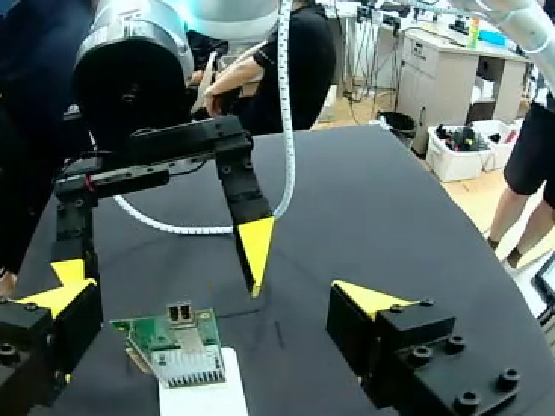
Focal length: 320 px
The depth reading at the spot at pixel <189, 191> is 0.495 m.
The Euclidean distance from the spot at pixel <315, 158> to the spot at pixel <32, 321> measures 0.543 m.
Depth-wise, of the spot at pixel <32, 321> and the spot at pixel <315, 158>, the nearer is the spot at pixel <32, 321>.
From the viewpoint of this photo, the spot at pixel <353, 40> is 2.270 m away.
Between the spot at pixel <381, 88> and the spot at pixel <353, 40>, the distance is 0.459 m.
